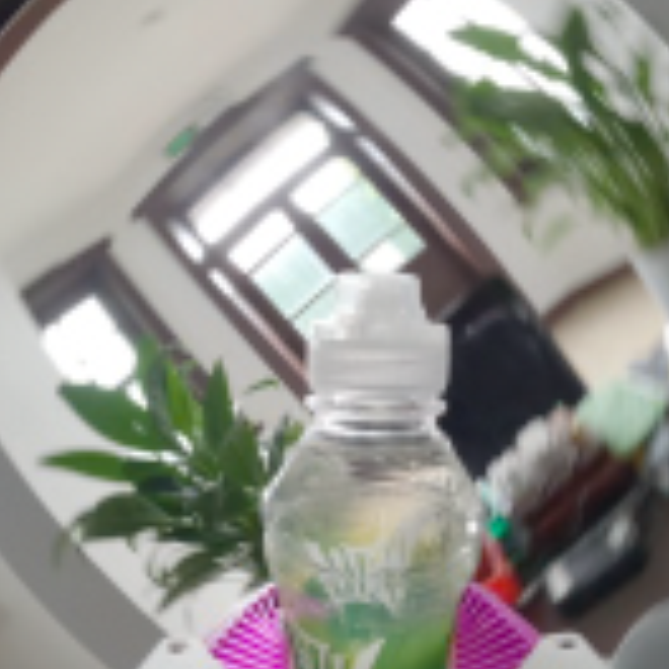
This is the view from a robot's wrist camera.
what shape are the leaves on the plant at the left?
they're long ovals that narrow to a point.
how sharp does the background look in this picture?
the background is pretty blurry, without much fine detail.
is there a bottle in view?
yes, there is.
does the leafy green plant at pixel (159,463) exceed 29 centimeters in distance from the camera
Yes
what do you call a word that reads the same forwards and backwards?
a palindrome
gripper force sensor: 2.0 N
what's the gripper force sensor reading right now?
the gripper force sensor reads 2.0 N.
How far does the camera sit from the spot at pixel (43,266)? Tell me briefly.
Approximately 335 centimeters.
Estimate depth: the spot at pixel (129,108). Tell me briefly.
Depth: 275 centimeters.
